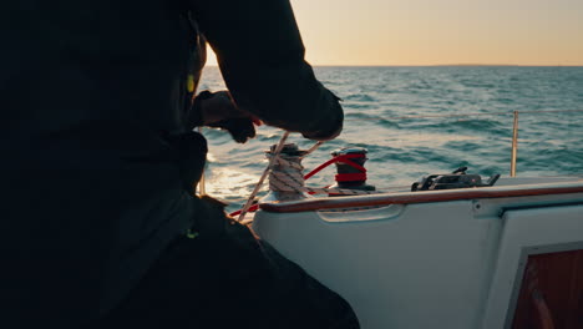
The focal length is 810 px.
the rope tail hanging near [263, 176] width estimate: 0.01 m
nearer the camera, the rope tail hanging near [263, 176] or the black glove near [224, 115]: the black glove
